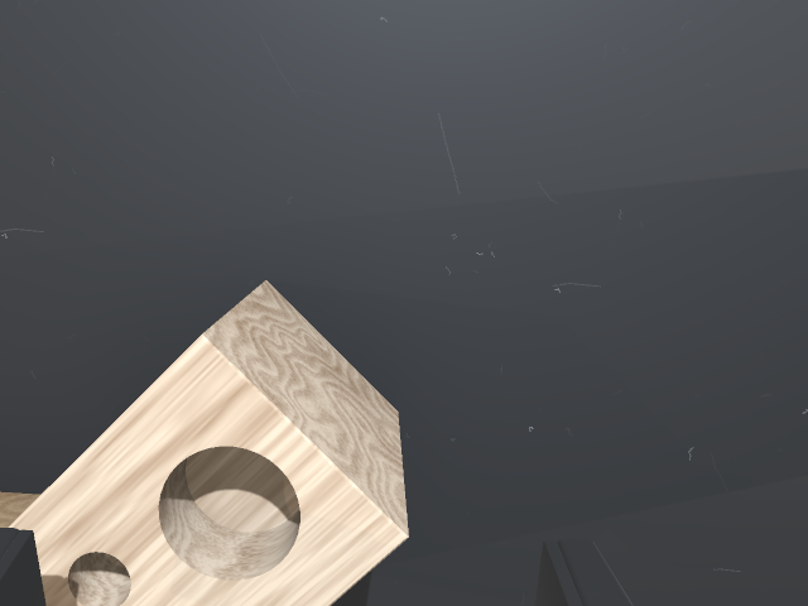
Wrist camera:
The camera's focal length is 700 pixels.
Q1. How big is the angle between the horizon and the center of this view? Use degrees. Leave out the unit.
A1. 80

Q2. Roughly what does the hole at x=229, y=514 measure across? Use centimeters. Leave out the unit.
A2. 2.9

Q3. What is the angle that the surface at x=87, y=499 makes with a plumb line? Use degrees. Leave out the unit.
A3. 90

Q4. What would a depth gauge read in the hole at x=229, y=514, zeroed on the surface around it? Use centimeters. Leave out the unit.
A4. 2.0

